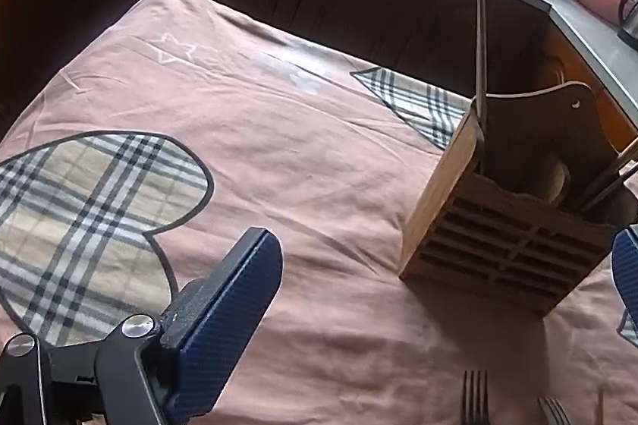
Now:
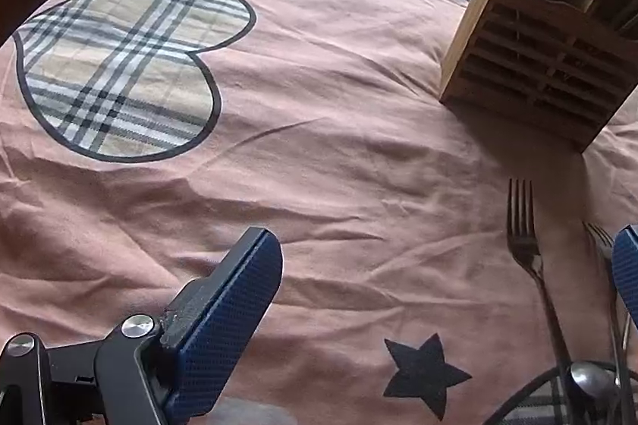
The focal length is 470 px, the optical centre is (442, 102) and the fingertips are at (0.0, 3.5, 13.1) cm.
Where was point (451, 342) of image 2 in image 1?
out of view
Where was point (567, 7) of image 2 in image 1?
[532, 199]
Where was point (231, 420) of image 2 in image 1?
out of view
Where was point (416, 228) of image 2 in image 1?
[372, 424]
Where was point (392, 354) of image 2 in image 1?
out of view
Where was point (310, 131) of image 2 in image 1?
[268, 329]
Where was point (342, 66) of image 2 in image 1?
[300, 247]
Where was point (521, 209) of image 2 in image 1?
[475, 402]
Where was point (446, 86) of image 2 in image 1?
[406, 263]
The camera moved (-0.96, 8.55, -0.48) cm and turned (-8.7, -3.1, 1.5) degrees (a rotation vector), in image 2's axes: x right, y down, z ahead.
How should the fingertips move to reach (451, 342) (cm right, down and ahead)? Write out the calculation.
In image 1: out of view, so can't triangulate
Depth ≈ 21.5 cm
Right of the camera ≈ 0.5 cm
Down from the camera ≈ 12.1 cm
Offset = (right, down, depth) - fingertips = (0.5, 12.1, 21.5) - (0.0, 3.5, 13.1) = (0.5, 8.6, 8.4) cm
Between the fingers? no
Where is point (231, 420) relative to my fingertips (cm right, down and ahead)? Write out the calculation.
In image 1: out of view, so can't triangulate
Depth ≈ 14.3 cm
Right of the camera ≈ -8.5 cm
Down from the camera ≈ 12.8 cm
Offset = (right, down, depth) - fingertips = (-8.5, 12.8, 14.3) - (0.0, 3.5, 13.1) = (-8.5, 9.3, 1.2) cm
Between the fingers? no
